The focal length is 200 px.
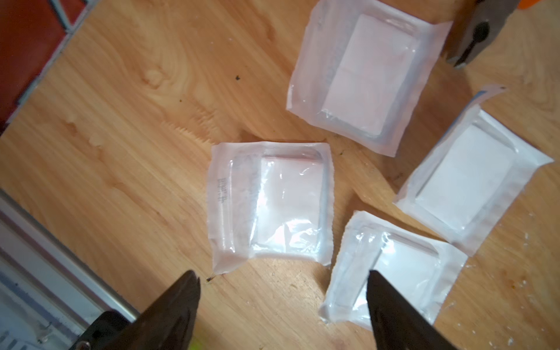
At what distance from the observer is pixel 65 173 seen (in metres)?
0.177

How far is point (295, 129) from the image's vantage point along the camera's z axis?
16.6 centimetres

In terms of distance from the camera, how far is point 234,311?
0.188 metres

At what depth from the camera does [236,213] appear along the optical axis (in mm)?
167

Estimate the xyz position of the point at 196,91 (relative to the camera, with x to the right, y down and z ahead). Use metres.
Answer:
(-0.072, -0.061, 0.164)

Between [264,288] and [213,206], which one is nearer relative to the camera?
[213,206]

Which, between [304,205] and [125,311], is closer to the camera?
[304,205]

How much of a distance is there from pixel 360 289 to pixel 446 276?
0.248 feet

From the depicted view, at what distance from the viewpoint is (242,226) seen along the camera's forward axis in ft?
0.557

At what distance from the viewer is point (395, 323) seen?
0.231 feet

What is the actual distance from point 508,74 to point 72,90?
36.1 centimetres

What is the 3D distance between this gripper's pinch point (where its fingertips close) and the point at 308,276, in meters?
0.100

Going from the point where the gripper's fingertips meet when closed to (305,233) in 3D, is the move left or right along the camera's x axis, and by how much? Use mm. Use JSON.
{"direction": "right", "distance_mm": 19}

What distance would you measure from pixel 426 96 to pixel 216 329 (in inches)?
10.77

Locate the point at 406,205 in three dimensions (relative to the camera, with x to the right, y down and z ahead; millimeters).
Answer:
(104, 28, 165)

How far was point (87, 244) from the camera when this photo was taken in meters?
0.185

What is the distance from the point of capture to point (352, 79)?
15.4cm

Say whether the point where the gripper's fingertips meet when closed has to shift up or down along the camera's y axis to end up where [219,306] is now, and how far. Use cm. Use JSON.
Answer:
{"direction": "down", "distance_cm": 7.2}

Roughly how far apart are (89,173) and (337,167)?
0.729 ft

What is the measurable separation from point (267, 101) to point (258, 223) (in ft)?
0.320

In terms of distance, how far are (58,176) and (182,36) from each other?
0.164m

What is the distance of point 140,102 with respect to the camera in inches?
6.59

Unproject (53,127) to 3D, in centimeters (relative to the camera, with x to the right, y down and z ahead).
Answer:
(-20.3, -3.5, 17.2)

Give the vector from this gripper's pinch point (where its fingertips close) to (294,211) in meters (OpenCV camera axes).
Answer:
(0.010, -0.017, 0.073)
